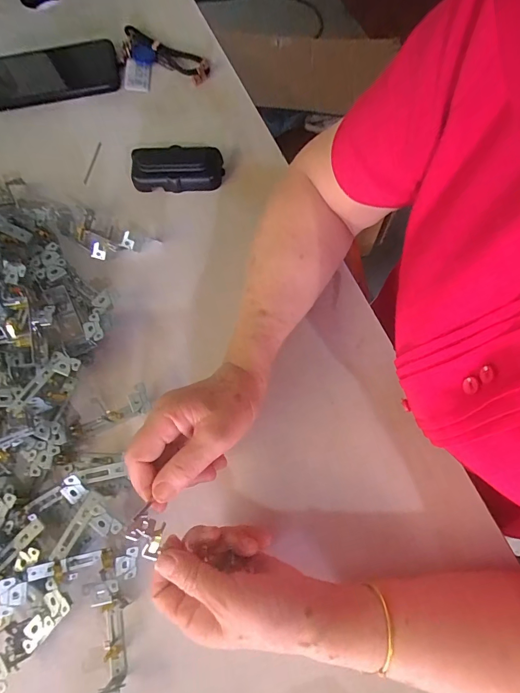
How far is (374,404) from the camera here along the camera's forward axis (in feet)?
1.243

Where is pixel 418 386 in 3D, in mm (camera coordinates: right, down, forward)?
(128, 33, 290)

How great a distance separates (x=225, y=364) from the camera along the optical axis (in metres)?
0.342

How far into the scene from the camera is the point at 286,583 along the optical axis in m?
0.288

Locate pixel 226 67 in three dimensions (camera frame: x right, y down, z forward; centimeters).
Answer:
(-4.2, -37.5, 54.2)

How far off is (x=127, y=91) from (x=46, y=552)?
0.557m

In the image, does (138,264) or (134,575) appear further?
(138,264)

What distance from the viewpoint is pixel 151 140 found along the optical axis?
19.35 inches

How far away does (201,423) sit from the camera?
11.69 inches

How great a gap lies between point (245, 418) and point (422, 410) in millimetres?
146

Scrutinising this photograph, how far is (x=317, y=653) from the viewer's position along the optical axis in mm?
262

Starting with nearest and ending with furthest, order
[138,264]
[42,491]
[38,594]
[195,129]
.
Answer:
1. [38,594]
2. [42,491]
3. [138,264]
4. [195,129]

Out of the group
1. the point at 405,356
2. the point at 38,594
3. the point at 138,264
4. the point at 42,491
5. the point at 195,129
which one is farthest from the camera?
the point at 195,129

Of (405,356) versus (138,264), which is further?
(138,264)

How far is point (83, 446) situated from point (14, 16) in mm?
615

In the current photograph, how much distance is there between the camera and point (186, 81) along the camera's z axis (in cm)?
52.7

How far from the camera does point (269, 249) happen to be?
0.376 meters

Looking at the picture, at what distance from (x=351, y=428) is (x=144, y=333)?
9.74 inches

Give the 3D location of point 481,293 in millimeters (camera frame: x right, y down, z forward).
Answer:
(144, -33, 237)

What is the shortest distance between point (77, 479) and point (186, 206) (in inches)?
12.99

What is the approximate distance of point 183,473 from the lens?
11.32 inches

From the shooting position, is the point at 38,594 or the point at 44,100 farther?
the point at 44,100

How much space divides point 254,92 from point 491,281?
1120mm
